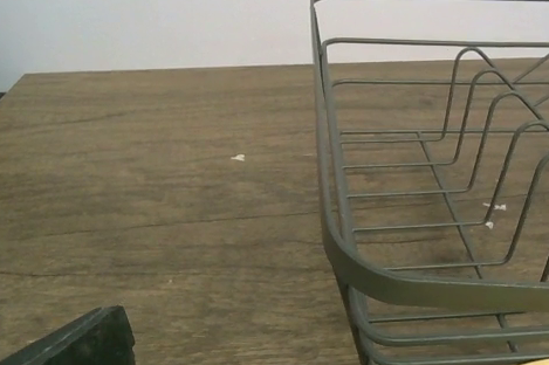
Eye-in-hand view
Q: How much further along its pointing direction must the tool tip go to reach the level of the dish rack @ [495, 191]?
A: Something like 198 mm.
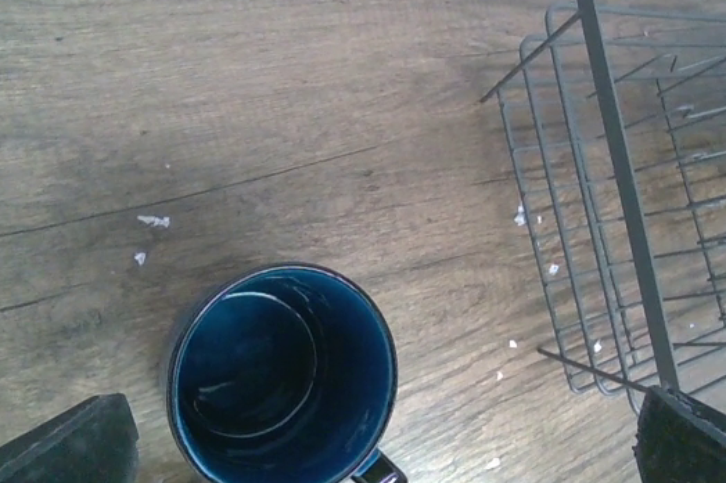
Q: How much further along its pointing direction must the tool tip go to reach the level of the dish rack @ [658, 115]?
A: Something like 381 mm.
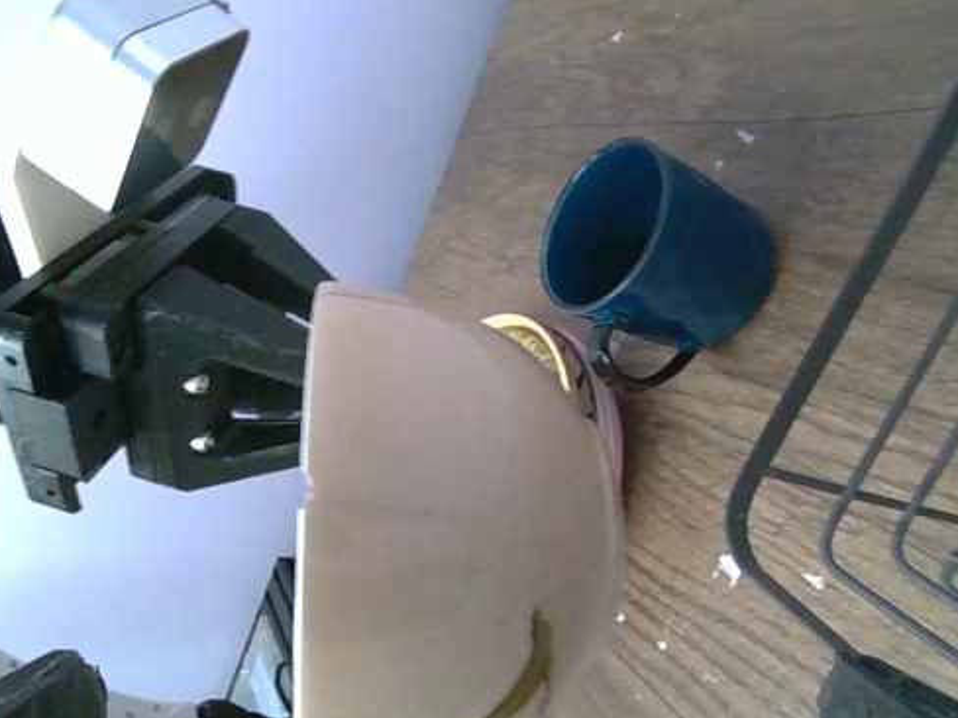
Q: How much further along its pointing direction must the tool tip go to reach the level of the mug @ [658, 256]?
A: Something like 272 mm.
